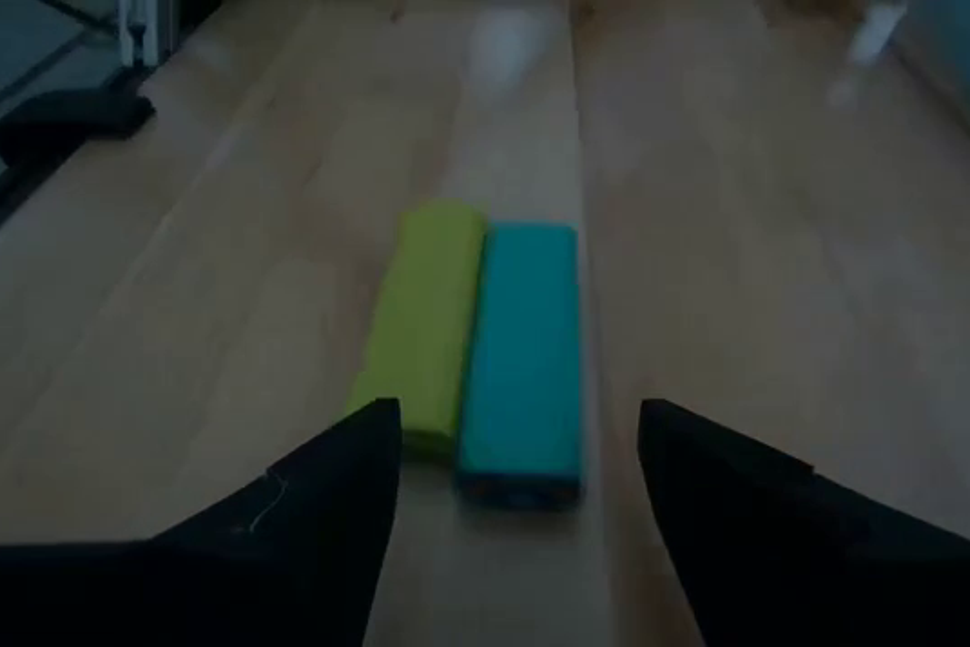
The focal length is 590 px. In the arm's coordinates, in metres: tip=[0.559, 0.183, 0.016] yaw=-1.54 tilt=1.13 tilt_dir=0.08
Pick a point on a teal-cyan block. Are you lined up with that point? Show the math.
Teal-cyan block: at (524, 350)
Spot straight below the gripper: (525, 444)
Error right in the picture: about 0.002 m
Error up in the picture: about 0.024 m
Picture right, in the arm's axes = (cos(yaw), sin(yaw)) = (cos(-1.54), sin(-1.54)) = (0.031, -1.000)
Picture up, in the arm's axes = (-sin(yaw), cos(yaw)) = (1.000, 0.031)
Move = error right * picture right + error up * picture up = 0.002 * (0.031, -1.000) + 0.024 * (1.000, 0.031) = (0.024, -0.001) m
Target = tip + move = (0.559, 0.183) + (0.024, -0.001) = (0.583, 0.182) m
Distance to move = sqrt(0.024^2 + (-0.001)^2) = 0.024 m
Lined up (within 0.02 m)? 0.024 >= 0.02, so no
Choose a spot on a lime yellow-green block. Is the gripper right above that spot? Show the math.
Lime yellow-green block: at (423, 325)
Spot straight below the gripper: (525, 444)
Error right in the picture: about -0.021 m
Error up in the picture: about 0.032 m
Picture right, in the arm's axes = (cos(yaw), sin(yaw)) = (cos(-1.54), sin(-1.54)) = (0.031, -1.000)
Picture up, in the arm's axes = (-sin(yaw), cos(yaw)) = (1.000, 0.031)
Move = error right * picture right + error up * picture up = -0.021 * (0.031, -1.000) + 0.032 * (1.000, 0.031) = (0.031, 0.022) m
Target = tip + move = (0.559, 0.183) + (0.031, 0.022) = (0.590, 0.205) m
Distance to move = sqrt(0.031^2 + 0.022^2) = 0.038 m
Lined up (within 0.02 m)? 0.038 >= 0.02, so no
